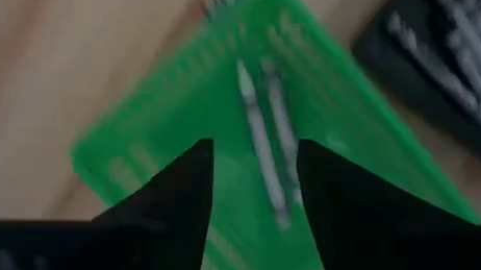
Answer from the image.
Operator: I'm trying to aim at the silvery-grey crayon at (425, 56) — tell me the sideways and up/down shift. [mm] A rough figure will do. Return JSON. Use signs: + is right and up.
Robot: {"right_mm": 99, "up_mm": 13}
